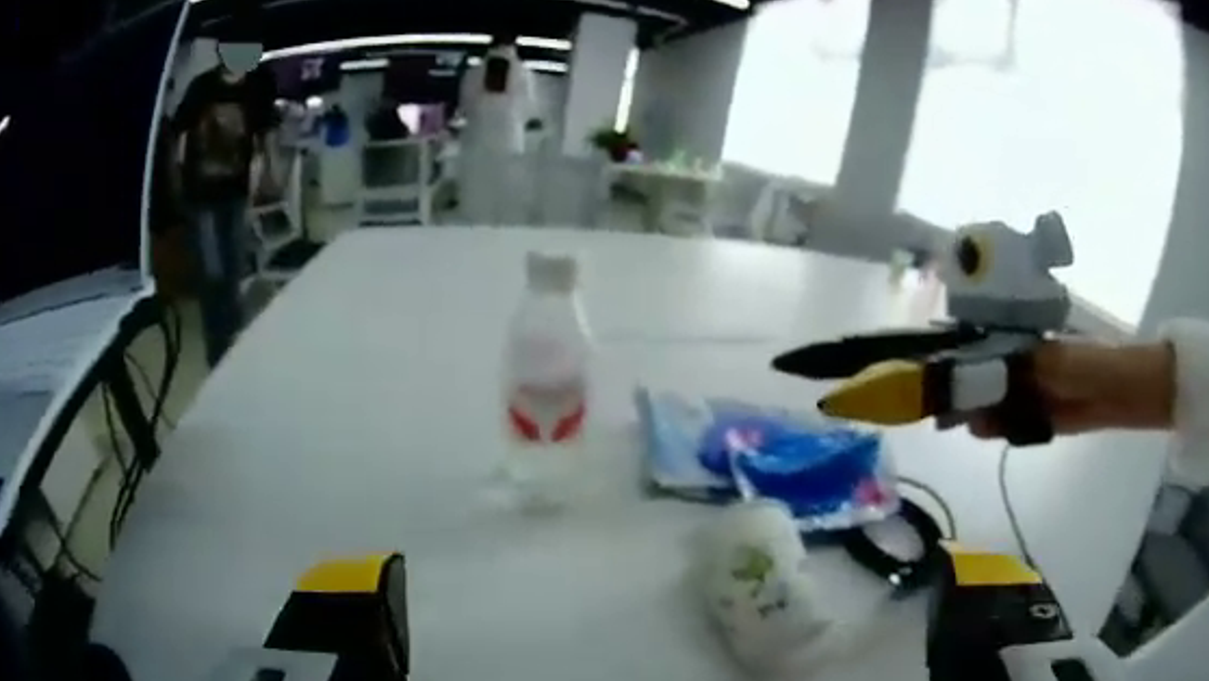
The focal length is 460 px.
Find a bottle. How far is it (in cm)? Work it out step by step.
Position in the image: (549, 337)
Edges: (505, 381), (588, 381)
Size in pixels = 588 − 505 = 83 px
True size ≈ 4.9 cm
Distance = focal length × true size / size in pixels = 460 × 4.9 / 83 = 27.2 cm
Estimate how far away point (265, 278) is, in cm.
204.4
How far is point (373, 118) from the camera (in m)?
2.22
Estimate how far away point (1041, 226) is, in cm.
18.5
